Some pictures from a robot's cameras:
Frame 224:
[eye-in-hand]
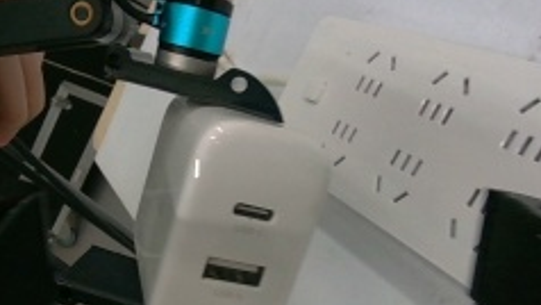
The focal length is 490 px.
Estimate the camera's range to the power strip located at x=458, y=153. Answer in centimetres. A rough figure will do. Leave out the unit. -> 21
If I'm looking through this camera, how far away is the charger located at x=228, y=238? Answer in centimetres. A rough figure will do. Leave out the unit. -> 8
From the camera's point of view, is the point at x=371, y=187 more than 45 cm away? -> nope
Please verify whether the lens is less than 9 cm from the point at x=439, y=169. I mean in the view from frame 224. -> nope
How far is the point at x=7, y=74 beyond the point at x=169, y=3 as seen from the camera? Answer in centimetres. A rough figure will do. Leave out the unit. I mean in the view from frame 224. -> 5
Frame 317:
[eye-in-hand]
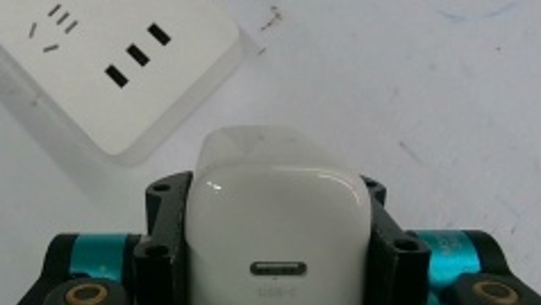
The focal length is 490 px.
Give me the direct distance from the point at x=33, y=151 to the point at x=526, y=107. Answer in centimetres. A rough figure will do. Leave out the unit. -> 25
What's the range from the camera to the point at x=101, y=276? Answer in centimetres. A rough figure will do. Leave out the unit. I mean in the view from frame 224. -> 11
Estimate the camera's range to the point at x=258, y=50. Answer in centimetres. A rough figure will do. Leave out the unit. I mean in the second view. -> 26
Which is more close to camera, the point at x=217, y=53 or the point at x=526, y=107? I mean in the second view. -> point at x=217, y=53
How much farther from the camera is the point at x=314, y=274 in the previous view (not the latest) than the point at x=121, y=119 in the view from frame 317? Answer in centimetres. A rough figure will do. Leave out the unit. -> 6
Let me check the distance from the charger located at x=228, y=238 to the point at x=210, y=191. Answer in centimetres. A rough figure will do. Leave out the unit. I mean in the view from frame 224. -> 1
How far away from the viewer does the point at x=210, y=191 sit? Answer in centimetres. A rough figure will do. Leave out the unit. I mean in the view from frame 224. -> 8
